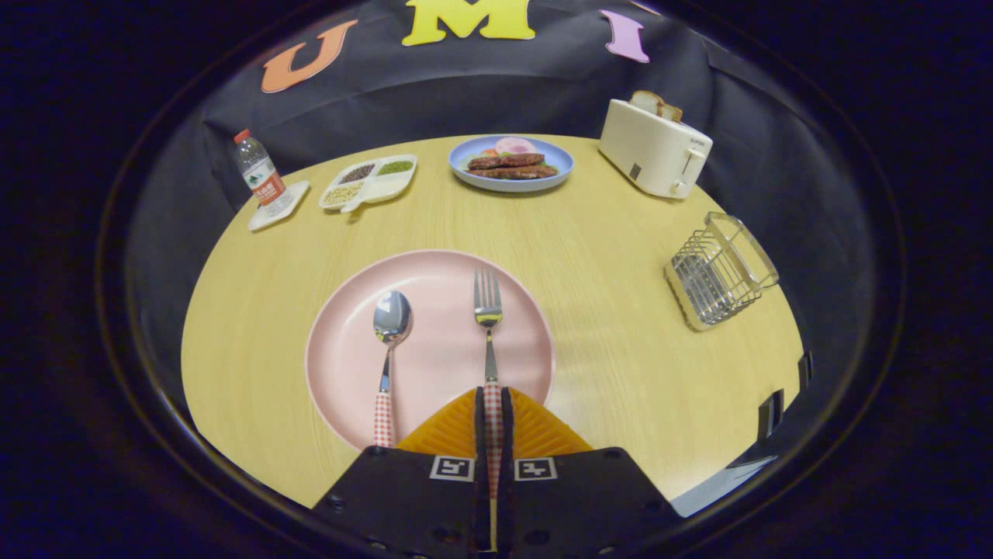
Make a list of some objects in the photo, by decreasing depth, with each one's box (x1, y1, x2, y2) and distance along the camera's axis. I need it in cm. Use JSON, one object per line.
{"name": "blue plate", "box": [449, 134, 573, 193], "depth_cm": 38.4}
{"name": "grilled meat", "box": [468, 153, 545, 170], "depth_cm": 32.1}
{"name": "grilled meat", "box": [469, 165, 557, 180], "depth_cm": 30.8}
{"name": "white divided dish", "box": [318, 155, 417, 213], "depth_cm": 30.7}
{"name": "white toaster", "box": [599, 99, 713, 199], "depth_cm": 27.8}
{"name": "spoon with checkered handle", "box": [373, 290, 413, 447], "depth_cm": 19.0}
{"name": "pink plate", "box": [304, 250, 555, 449], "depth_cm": 18.5}

